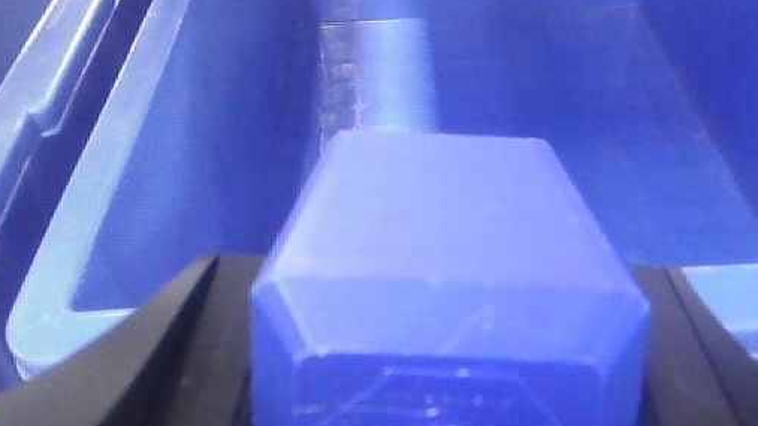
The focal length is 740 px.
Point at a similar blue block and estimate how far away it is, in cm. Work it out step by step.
Location: (450, 316)
Edge pixels: (254, 334), (644, 343)
Span in pixels = √((644 − 254)² + (343 − 334)²) = 390 px
True span ≈ 4.0 cm
Depth = focal length × true span / span in pixels = 740 × 4.0 / 390 = 7.6 cm
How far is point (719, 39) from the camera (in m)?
0.494
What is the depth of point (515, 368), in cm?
7.0
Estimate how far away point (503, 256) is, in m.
0.082
